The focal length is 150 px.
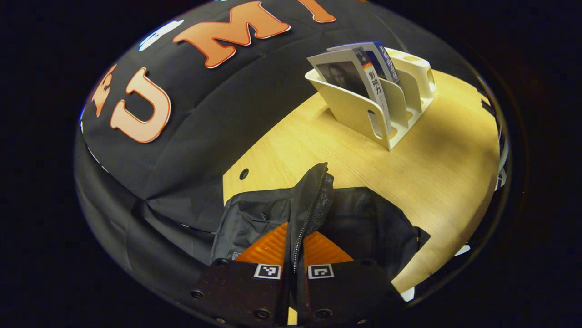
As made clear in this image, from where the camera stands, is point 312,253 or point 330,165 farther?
point 330,165

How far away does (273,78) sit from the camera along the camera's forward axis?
0.475 metres

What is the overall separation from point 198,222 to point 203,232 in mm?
106

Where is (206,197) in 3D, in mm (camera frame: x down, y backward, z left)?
(214, -772, 513)

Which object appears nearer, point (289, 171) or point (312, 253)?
point (312, 253)

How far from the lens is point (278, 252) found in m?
0.087

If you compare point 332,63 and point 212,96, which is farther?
point 212,96

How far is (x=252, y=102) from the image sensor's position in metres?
0.515

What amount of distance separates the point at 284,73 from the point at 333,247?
2.081 ft

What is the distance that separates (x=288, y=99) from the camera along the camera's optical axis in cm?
57.8

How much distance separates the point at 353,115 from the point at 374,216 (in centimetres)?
25.4

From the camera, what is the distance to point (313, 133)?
471 millimetres

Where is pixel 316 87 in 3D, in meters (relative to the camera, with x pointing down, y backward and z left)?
(-0.240, -0.327, -0.069)

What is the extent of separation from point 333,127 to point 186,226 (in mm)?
1087

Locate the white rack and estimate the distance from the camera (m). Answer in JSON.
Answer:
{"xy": [364, 113], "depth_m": 0.251}

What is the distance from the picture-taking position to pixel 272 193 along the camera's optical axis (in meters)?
0.371

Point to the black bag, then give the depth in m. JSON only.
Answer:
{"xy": [318, 214], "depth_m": 0.135}

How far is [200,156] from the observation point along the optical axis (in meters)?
0.582

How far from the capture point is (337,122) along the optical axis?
434 mm
